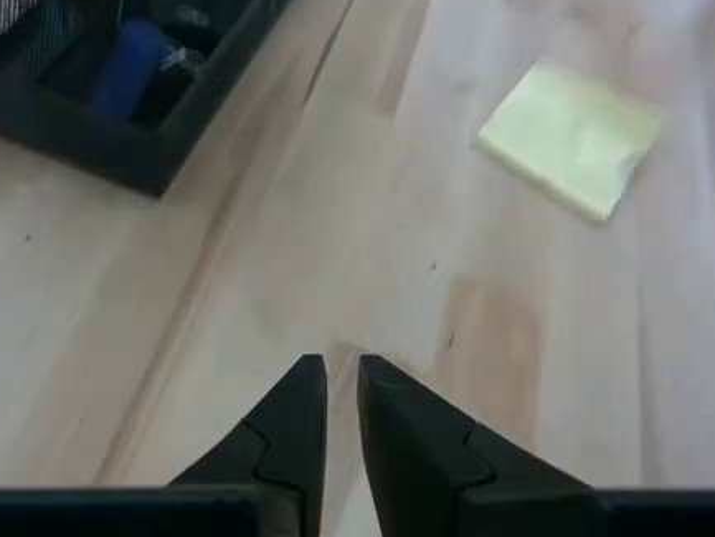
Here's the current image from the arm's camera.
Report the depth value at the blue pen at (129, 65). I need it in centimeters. 21.0 cm
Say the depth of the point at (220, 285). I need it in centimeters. 20.5 cm
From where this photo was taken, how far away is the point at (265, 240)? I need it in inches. 8.7 in
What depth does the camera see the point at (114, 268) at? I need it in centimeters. 19.5 cm
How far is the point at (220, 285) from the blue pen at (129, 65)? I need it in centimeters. 9.7 cm
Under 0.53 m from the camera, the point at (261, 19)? Yes
